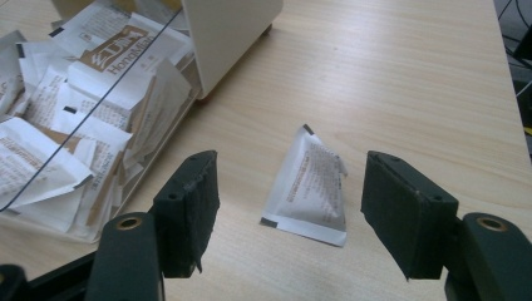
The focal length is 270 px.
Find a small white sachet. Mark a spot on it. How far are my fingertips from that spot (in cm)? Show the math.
Where the fingertips would meet: at (287, 166), depth ≈ 11.2 cm
Small white sachet: at (310, 184), depth ≈ 16.2 cm
Forward = object depth - fingertip depth = 16.2 - 11.2 = 5.0 cm
Right of the fingertips ≈ 1.8 cm
Down from the fingertips ≈ 1.4 cm
Total distance = √(forward² + right² + down²) = √(5.0² + 1.8² + 1.4²) = 5.5 cm
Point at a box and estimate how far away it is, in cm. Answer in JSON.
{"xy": [232, 31], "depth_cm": 20.6}
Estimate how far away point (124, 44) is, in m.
0.17
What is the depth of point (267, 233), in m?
0.15
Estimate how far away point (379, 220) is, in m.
0.09
